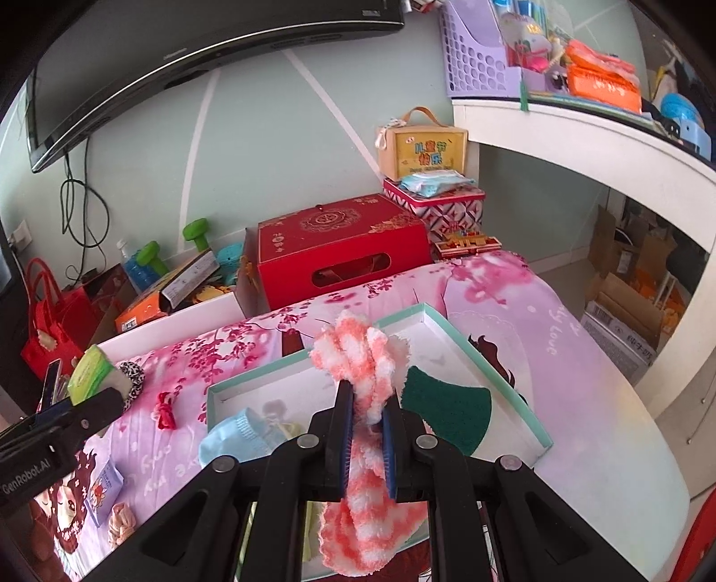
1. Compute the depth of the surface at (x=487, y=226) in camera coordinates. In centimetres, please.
90.5 cm
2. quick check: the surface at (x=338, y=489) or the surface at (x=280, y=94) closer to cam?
the surface at (x=338, y=489)
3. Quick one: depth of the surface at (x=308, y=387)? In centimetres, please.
31.1 cm
